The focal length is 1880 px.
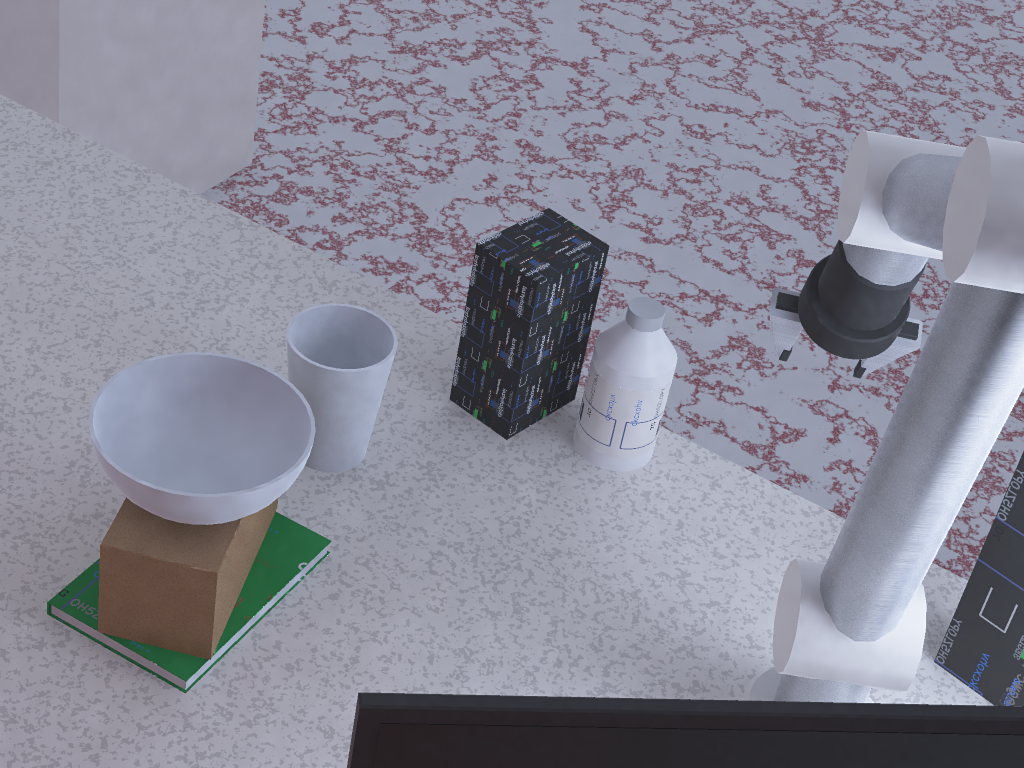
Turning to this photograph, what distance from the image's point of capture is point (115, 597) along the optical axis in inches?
50.92

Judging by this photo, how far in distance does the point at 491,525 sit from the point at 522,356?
14.0 cm

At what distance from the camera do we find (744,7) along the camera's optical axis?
13.905ft

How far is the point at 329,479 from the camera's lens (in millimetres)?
1500

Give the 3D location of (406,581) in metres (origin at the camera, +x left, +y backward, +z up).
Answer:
(0.080, -1.424, -0.150)

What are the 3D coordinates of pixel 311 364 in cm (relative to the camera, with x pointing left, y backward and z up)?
(15.3, -142.9, 1.5)

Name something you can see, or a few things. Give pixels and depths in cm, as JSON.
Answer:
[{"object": "bottle", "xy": [626, 390], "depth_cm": 151.1}, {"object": "bowl", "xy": [201, 435], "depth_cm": 135.5}]

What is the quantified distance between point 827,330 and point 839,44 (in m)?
2.903

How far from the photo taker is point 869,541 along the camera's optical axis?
3.856 feet

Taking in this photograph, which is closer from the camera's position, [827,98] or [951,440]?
[951,440]

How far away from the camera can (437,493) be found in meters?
1.507

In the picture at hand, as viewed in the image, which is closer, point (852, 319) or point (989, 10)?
point (852, 319)

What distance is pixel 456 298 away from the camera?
318.9cm

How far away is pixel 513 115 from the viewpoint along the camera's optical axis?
12.139ft

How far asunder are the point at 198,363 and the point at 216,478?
0.086m

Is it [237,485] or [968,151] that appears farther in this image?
[237,485]

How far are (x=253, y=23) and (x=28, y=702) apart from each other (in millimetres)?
2110

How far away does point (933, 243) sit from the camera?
115.5cm
